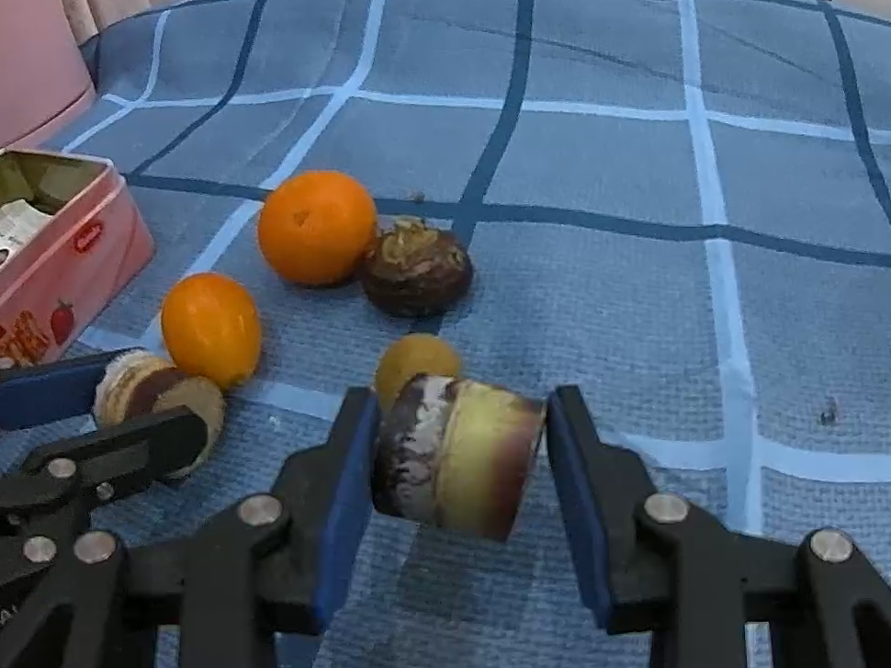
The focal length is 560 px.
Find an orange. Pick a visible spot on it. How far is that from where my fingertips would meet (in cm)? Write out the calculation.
Where the fingertips would meet: at (462, 417), depth ≈ 12.9 cm
Orange: at (319, 223), depth ≈ 19.6 cm
Forward = object depth - fingertip depth = 19.6 - 12.9 = 6.7 cm
Right of the fingertips ≈ -5.0 cm
Down from the fingertips ≈ -5.0 cm
Distance = √(forward² + right² + down²) = √(6.7² + (-5.0)² + (-5.0)²) = 9.7 cm
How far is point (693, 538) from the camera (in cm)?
6.8
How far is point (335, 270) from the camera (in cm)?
20.2
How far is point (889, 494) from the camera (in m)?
0.122
